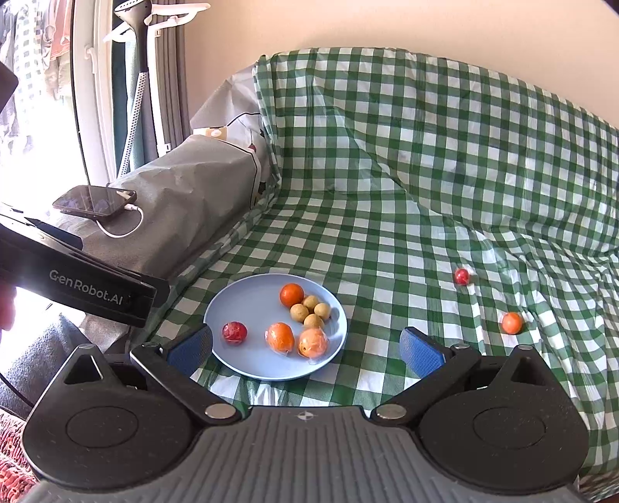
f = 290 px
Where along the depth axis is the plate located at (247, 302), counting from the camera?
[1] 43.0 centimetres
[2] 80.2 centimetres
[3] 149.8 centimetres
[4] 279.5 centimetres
1
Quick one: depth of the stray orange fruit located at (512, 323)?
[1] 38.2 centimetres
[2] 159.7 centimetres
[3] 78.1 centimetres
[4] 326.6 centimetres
1
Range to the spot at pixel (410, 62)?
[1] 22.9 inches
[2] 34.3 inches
1
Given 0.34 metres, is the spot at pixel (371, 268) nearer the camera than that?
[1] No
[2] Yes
1
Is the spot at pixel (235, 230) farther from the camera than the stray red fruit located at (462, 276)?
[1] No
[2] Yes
2
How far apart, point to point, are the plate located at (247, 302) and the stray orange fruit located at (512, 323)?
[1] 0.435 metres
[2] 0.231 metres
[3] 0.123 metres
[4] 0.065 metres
1
